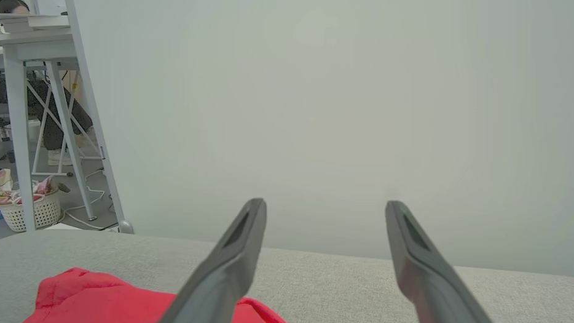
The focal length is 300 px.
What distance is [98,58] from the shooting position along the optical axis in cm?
75.6

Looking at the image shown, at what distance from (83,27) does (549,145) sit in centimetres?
99.5

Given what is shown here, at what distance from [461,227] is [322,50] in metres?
0.436

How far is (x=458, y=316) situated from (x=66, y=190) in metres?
1.899

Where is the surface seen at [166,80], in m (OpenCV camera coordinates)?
(-0.266, -0.177, 0.706)

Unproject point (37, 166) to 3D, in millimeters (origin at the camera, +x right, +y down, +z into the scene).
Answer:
(-1782, 38, 2286)

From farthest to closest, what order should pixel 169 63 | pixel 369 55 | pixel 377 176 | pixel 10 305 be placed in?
pixel 169 63, pixel 377 176, pixel 369 55, pixel 10 305

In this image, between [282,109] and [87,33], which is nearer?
[282,109]

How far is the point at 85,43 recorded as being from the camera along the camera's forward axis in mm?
757

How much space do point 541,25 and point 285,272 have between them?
1.778ft

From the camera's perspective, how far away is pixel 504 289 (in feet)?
1.162

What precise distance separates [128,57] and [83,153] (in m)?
2.230

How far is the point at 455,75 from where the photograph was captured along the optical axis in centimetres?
50.2

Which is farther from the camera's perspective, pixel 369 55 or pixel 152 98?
pixel 152 98

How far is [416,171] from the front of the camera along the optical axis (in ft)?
1.857

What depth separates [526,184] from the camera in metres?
0.503

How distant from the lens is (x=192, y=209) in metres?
0.787

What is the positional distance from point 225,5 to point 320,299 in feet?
1.826

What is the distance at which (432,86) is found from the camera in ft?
1.700

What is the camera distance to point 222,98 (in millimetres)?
670

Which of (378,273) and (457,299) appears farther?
(378,273)

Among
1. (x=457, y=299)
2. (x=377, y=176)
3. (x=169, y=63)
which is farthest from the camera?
(x=169, y=63)

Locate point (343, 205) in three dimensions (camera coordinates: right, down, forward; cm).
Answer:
(12.1, 9.5, 63.8)
